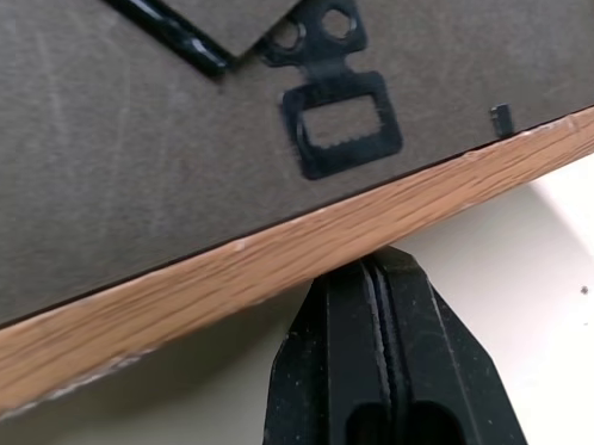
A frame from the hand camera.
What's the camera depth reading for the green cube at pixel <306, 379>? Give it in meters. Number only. green cube not found
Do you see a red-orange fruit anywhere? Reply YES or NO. NO
Tell me the distance between the camera and the dark back panel at pixel <178, 111>. Give it in meters. Number only. 0.069
